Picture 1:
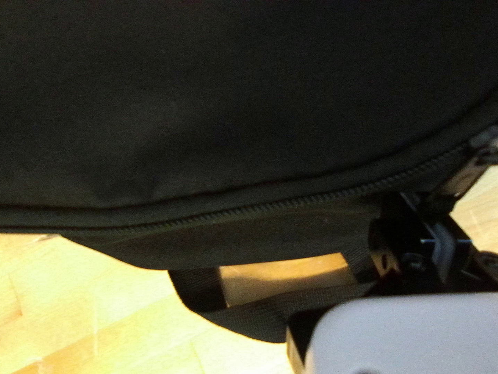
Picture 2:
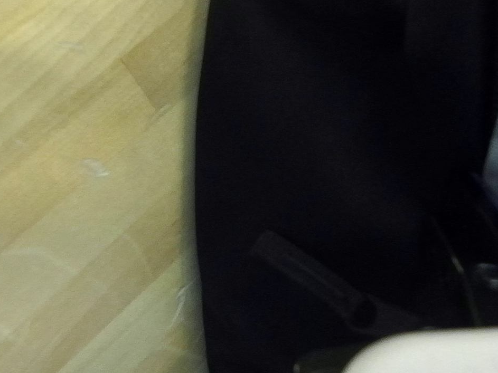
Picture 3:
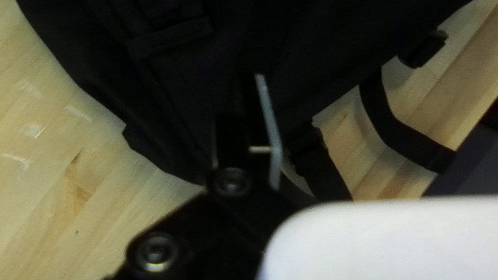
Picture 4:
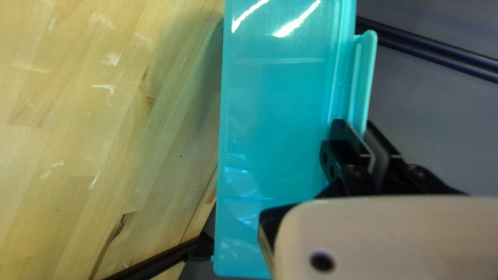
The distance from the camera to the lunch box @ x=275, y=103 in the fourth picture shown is 16.8 cm.
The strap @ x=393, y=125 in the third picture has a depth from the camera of 42.3 cm.
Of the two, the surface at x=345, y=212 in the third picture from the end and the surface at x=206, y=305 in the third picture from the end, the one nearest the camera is the surface at x=345, y=212 in the third picture from the end.
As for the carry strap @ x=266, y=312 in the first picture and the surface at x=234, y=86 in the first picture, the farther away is the carry strap @ x=266, y=312 in the first picture.
